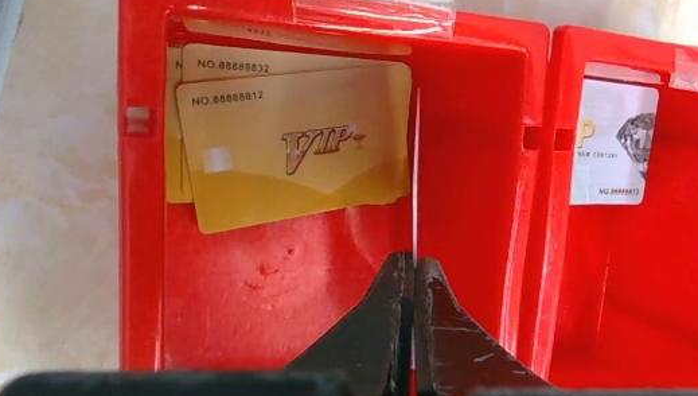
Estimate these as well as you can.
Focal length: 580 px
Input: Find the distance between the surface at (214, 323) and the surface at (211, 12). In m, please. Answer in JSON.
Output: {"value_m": 0.133}
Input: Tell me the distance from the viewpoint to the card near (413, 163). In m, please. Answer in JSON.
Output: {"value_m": 0.239}
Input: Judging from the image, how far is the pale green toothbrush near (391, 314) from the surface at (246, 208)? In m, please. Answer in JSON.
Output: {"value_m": null}
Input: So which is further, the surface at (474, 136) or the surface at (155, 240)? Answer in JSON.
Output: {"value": "surface at (474, 136)"}
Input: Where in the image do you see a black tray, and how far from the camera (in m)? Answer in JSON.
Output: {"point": null, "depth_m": null}
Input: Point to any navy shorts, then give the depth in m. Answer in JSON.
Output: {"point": null, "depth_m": null}
